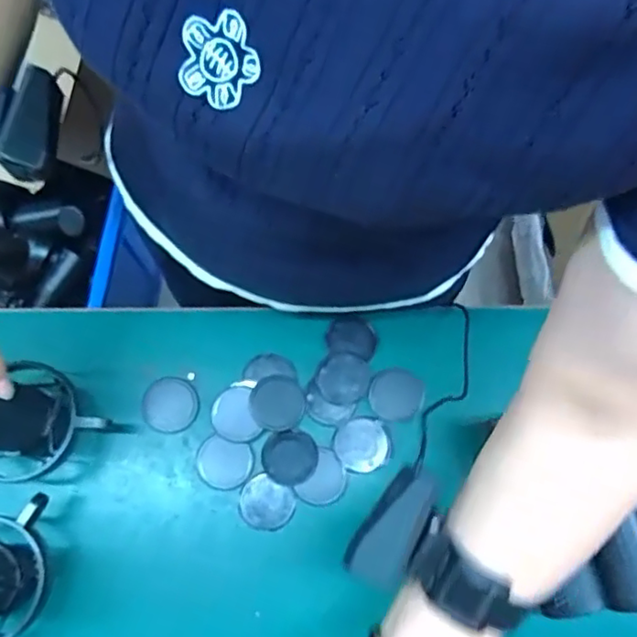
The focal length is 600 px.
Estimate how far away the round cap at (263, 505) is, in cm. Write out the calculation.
Endpoints: (241, 490), (290, 519)
Real span ≈ 5.1 cm
Span in the image = √((290 - 241)² + (519 - 490)²) = 57 px
Depth = focal length × real span / span in the image = 600 × 5.1 / 57 = 53.7 cm
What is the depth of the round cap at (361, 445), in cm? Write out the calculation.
Endpoints: (332, 445), (391, 445)
Real span ≈ 5.5 cm
Span in the image = 391 - 332 = 59 px
Depth = focal length × real span / span in the image = 600 × 5.5 / 59 = 55.9 cm
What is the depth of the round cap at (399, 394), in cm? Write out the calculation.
Endpoints: (367, 394), (424, 394)
Real span ≈ 5.3 cm
Span in the image = 424 - 367 = 57 px
Depth = focal length × real span / span in the image = 600 × 5.3 / 57 = 55.8 cm
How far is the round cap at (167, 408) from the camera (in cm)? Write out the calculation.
Endpoints: (142, 405), (199, 405)
Real span ≈ 5.4 cm
Span in the image = 199 - 142 = 57 px
Depth = focal length × real span / span in the image = 600 × 5.4 / 57 = 56.8 cm
